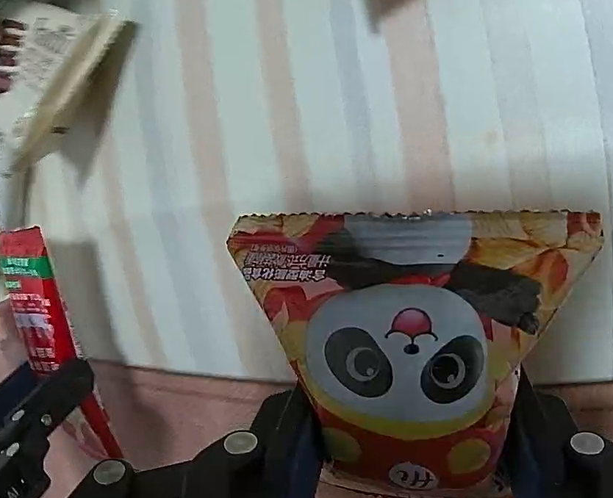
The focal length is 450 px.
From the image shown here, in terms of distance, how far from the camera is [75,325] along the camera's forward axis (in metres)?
0.231

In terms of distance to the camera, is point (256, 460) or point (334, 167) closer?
point (256, 460)

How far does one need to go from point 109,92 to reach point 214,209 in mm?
77

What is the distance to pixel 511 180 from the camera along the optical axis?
0.358 feet

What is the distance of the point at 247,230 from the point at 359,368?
33 mm

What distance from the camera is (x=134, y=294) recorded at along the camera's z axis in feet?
0.638

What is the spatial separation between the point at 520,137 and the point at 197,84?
0.357ft

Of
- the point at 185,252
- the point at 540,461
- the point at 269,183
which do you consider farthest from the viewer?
the point at 185,252

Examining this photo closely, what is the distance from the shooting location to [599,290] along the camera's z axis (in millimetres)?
104

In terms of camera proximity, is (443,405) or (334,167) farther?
(334,167)

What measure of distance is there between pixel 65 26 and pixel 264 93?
0.321 feet

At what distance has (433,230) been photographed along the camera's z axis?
0.074 metres

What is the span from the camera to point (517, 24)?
9.8 cm

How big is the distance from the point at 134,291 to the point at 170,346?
0.029 m

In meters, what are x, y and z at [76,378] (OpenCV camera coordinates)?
(-0.099, 0.053, 0.168)

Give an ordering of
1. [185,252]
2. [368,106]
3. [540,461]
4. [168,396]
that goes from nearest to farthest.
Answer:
1. [540,461]
2. [368,106]
3. [185,252]
4. [168,396]

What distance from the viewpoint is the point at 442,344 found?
72 millimetres

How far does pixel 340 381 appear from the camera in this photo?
0.081 m

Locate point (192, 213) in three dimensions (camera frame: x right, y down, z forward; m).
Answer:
(-0.043, -0.013, 0.165)

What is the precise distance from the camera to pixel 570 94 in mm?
96

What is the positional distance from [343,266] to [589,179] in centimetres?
7.1

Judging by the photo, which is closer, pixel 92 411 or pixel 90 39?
pixel 90 39

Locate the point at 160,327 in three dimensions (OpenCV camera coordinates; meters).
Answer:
(-0.065, 0.034, 0.191)
